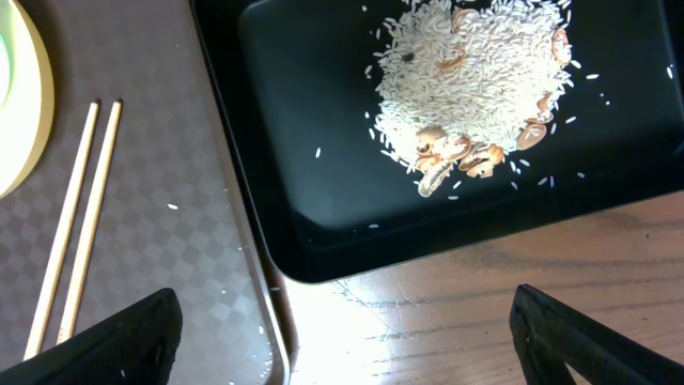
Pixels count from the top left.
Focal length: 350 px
how should u move the fingers to reach the black tray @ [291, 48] (side, height, depth) left: 0.032 m, then up: 0.062 m, then forward: 0.170 m
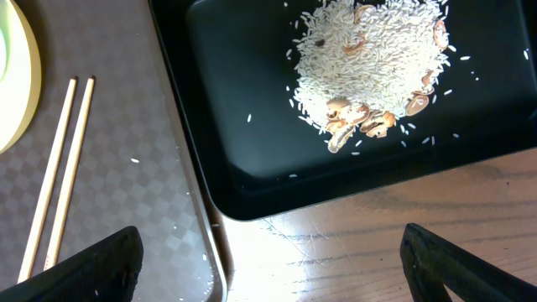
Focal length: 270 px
how should u move the fingers to reach the black tray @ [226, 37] (side, height, depth) left: 0.033 m, then up: 0.063 m, then forward: 0.169 m
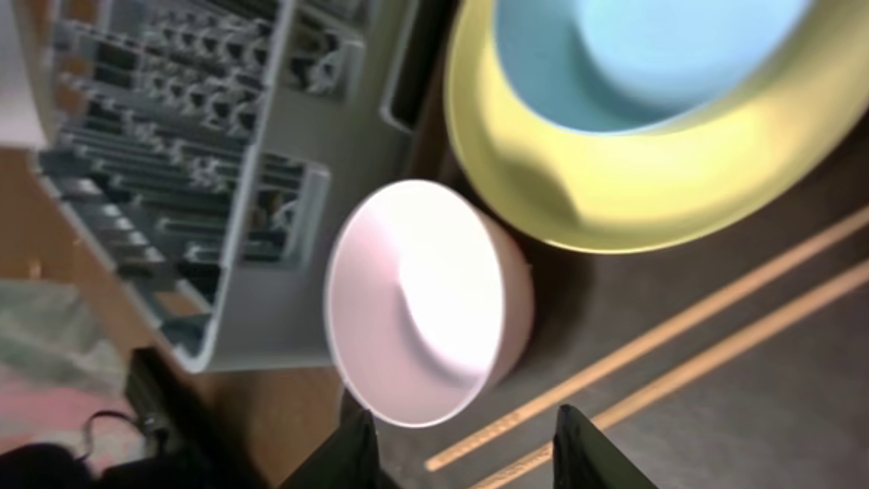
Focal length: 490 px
how should u move the fingers to reach the blue bowl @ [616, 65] (side, height, depth) right: 0.072 m, then up: 0.064 m, then forward: 0.170 m
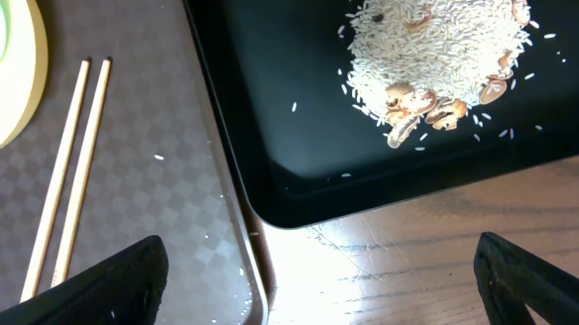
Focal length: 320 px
how should u move the fingers to reach the black tray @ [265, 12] (side, height, depth) left: 0.035 m, then up: 0.063 m, then forward: 0.169 m
